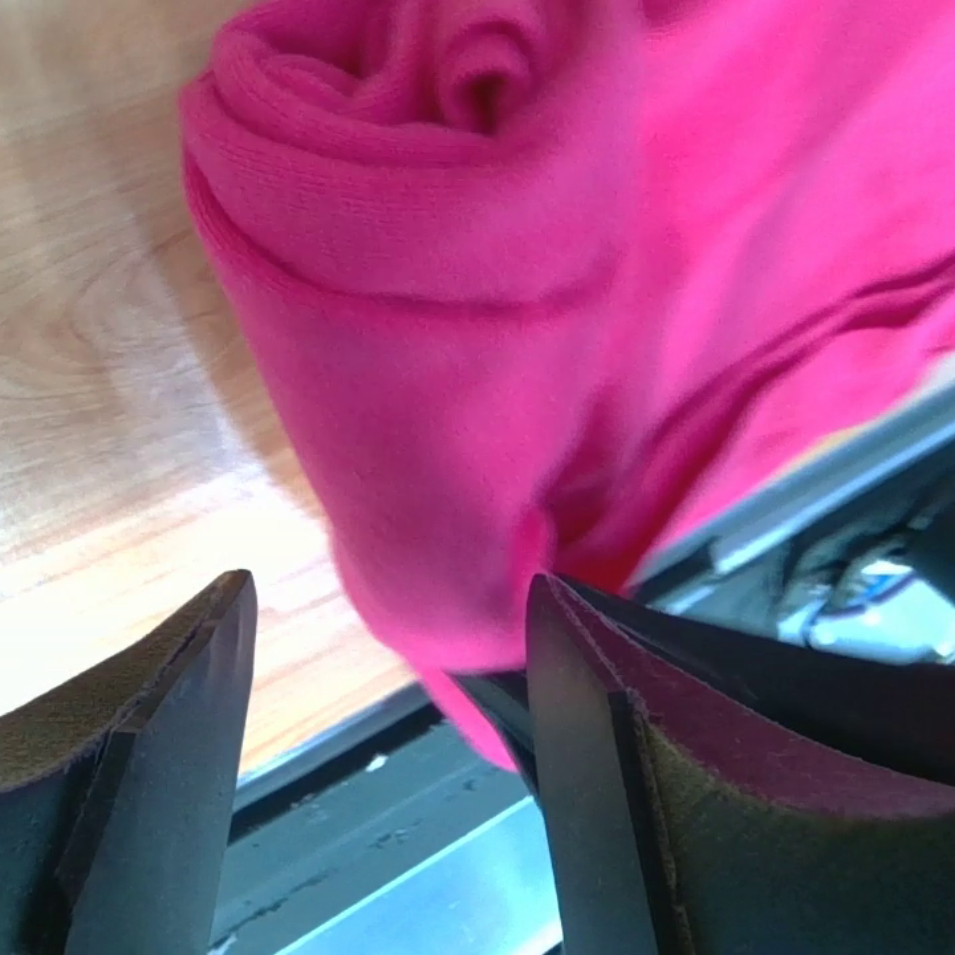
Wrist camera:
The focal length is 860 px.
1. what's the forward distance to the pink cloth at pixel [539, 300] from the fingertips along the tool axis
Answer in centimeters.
3 centimeters.
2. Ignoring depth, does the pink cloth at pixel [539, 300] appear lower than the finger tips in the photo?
No.
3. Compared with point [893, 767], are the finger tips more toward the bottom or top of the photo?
Top.
